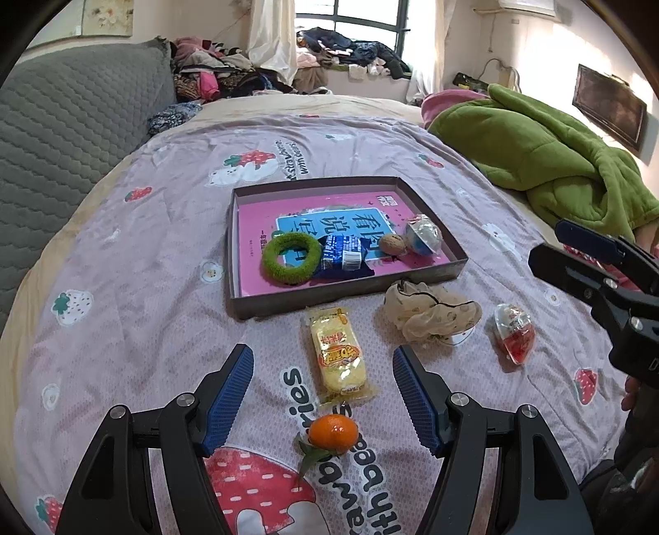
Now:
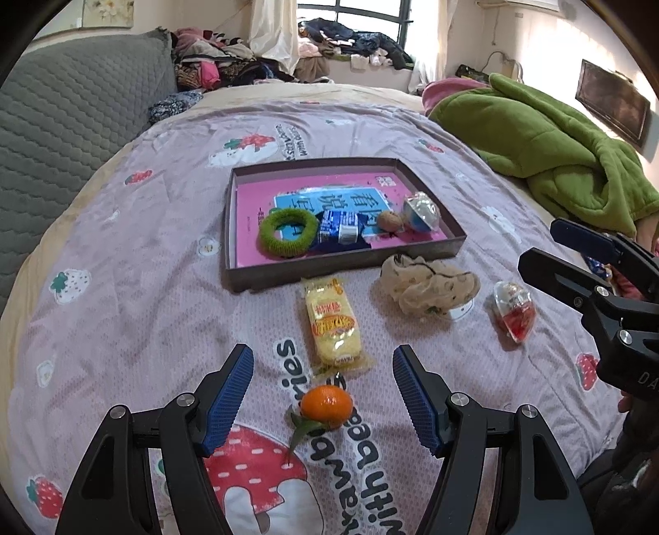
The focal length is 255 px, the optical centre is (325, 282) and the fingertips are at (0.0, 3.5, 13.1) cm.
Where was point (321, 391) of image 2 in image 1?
[328, 420]
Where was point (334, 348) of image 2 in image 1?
[340, 378]
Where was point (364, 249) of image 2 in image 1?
[367, 277]
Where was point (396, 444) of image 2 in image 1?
[400, 467]
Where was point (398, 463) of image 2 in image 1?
[402, 485]
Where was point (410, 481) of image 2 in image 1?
[413, 501]
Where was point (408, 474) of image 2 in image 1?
[411, 494]
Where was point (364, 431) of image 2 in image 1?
[369, 456]
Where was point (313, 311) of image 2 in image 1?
[319, 341]
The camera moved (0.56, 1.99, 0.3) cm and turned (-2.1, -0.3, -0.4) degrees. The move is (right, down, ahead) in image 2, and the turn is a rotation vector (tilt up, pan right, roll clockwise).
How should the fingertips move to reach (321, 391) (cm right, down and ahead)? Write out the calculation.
Match in image 1: (328, 420)
Lens distortion: too large to triangulate
Estimated depth ≈ 17.8 cm
Right of the camera ≈ -0.3 cm
Down from the camera ≈ 8.1 cm
Offset = (right, down, depth) - fingertips = (-0.3, 8.1, 17.8) - (0.0, 3.5, 13.1) = (-0.3, 4.6, 4.7) cm
Between the fingers? no
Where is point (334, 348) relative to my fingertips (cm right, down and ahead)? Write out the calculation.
Match in image 1: (340, 378)
Lens distortion: too large to triangulate
Estimated depth ≈ 20.3 cm
Right of the camera = (x - centre x) × depth / focal length = (334 - 325) × 20.3 / 255 = 0.7 cm
Down from the camera = (y - centre y) × depth / focal length = (348 - 282) × 20.3 / 255 = 5.3 cm
Offset = (right, down, depth) - fingertips = (0.7, 5.3, 20.3) - (0.0, 3.5, 13.1) = (0.7, 1.8, 7.2) cm
Between the fingers? no
